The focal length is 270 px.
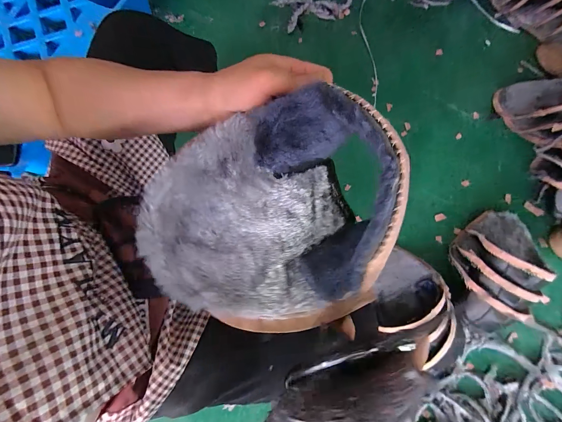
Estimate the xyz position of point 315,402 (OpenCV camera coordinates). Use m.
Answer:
(0.025, 0.137, 0.195)

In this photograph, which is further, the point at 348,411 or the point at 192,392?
the point at 192,392

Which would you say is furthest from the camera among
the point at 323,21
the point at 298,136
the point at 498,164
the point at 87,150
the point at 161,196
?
the point at 323,21

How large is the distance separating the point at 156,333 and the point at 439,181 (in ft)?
2.601

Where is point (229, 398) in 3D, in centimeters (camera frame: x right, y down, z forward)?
(-6.2, 22.7, 33.0)

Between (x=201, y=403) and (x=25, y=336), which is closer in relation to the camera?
(x=25, y=336)

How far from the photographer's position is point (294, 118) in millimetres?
215

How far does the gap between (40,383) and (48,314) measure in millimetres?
46

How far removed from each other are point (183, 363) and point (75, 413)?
0.466 feet

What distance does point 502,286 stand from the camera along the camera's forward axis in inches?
24.18

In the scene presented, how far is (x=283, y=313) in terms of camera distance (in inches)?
10.07

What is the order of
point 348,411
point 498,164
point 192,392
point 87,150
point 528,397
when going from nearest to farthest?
point 348,411
point 192,392
point 87,150
point 528,397
point 498,164

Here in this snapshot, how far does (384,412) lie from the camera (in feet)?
0.588

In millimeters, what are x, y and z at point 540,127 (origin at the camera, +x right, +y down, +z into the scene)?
(684, -219, 718)

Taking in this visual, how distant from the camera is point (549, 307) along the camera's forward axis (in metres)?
0.710

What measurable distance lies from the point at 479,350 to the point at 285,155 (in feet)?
2.572

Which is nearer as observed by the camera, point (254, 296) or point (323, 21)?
point (254, 296)

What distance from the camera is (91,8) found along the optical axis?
0.751m

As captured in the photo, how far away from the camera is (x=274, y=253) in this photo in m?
0.271

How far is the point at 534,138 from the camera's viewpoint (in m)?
0.753

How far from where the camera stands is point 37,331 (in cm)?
19.4

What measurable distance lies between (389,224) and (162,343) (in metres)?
0.290

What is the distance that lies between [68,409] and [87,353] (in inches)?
1.40
